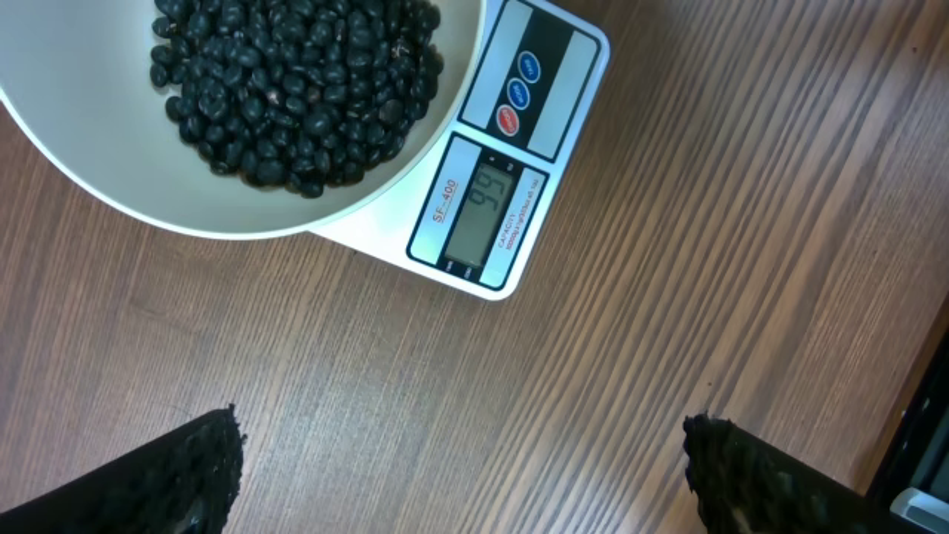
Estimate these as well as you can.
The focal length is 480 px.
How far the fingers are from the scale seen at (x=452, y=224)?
16.6 centimeters.
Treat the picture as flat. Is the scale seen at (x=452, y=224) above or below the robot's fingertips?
Above.
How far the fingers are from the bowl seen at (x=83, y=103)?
19.5 centimeters.
